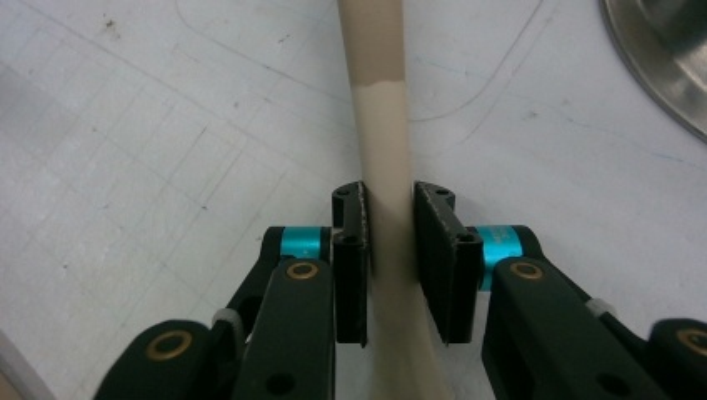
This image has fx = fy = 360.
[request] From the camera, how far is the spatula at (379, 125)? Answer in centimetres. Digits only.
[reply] 9.1
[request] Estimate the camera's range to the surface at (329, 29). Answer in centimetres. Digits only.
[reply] 13.3
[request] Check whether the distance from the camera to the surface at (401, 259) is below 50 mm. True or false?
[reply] false
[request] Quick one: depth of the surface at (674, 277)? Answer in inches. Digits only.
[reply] 3.5
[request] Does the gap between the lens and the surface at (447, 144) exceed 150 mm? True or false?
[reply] false
